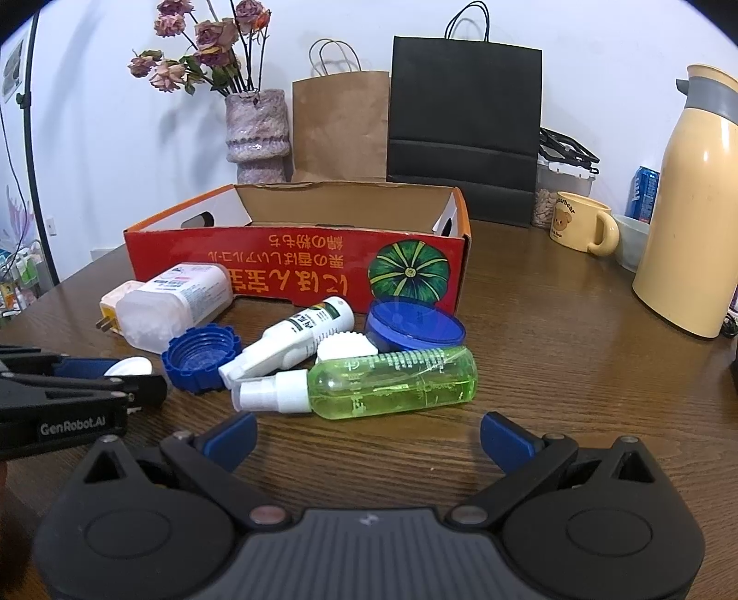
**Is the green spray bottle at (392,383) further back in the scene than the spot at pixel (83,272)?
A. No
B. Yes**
A

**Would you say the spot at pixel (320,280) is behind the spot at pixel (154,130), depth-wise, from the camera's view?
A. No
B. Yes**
A

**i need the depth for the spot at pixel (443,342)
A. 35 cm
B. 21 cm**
B

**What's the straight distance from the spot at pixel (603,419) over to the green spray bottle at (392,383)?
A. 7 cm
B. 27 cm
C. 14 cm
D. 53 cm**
C

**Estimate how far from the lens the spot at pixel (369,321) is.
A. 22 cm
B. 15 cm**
A

